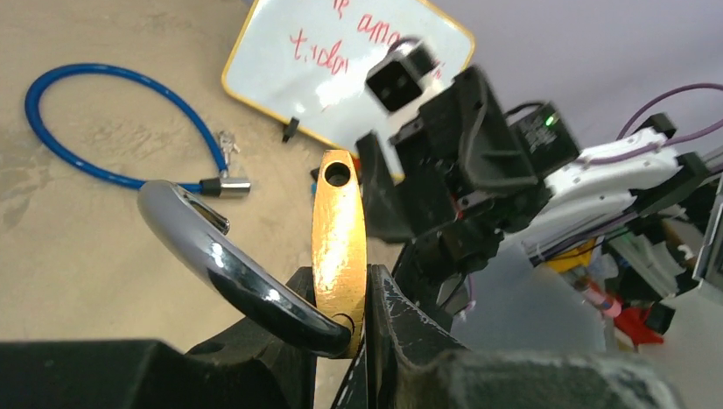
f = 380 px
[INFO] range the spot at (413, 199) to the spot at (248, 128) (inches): 14.3
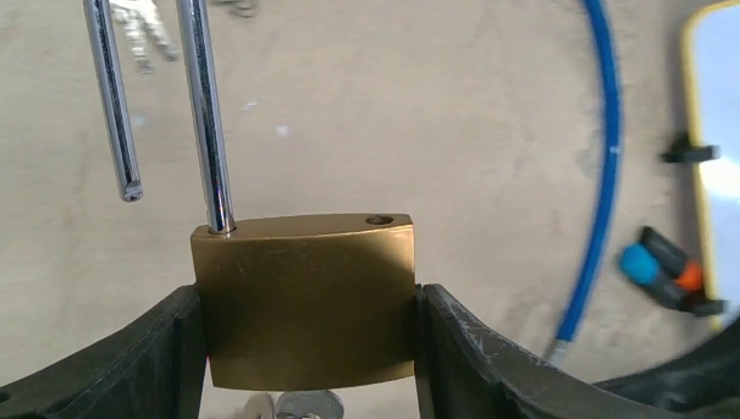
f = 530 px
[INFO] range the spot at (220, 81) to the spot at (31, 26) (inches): 3.1
